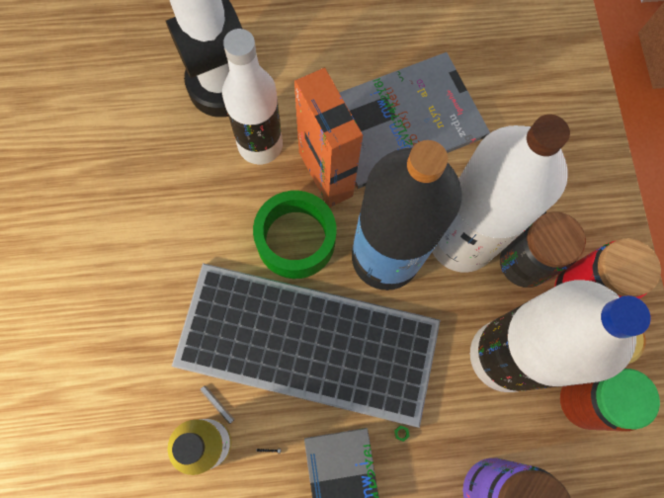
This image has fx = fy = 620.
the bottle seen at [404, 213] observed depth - 21 inches
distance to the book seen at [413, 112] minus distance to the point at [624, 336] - 14 inches
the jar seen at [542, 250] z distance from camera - 26 inches
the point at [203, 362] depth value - 29 inches
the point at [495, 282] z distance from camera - 31 inches
